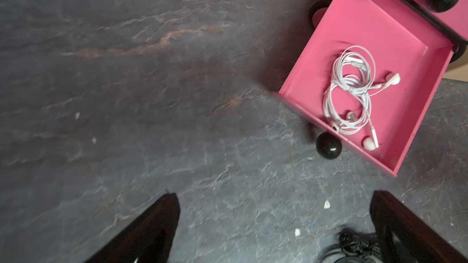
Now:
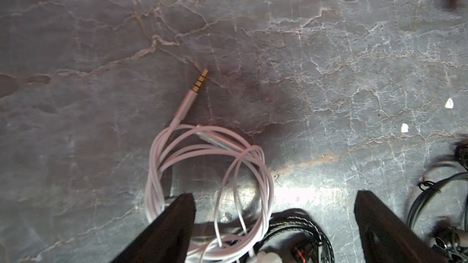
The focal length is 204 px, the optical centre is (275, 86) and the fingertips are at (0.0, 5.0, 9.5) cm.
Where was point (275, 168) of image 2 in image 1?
out of view
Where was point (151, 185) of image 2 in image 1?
out of view
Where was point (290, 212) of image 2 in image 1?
out of view
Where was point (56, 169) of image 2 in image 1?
out of view
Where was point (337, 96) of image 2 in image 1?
[244, 222]
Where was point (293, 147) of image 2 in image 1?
out of view
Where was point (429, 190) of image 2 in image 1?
out of view
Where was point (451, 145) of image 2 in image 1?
[335, 236]
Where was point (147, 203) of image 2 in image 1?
out of view
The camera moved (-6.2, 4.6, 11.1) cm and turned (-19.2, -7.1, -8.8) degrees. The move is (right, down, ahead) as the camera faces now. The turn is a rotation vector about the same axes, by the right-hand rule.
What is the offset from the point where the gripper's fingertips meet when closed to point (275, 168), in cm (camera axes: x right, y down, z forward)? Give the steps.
In image 1: out of view, so can't triangulate
Depth ≈ 13.6 cm
Right of the camera ≈ 0.0 cm
Down from the camera ≈ 5.1 cm
Offset = (right, down, depth) - fingertips = (0.0, 5.1, 13.6) - (0.0, 5.0, 9.5) = (0.0, 0.1, 4.1) cm
Between the fingers? no
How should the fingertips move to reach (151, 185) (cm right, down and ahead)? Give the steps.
In image 1: out of view, so can't triangulate
Depth ≈ 10.8 cm
Right of the camera ≈ -6.6 cm
Down from the camera ≈ 4.9 cm
Offset = (right, down, depth) - fingertips = (-6.6, 4.9, 10.8) - (0.0, 5.0, 9.5) = (-6.6, -0.1, 1.3) cm
Between the fingers? no
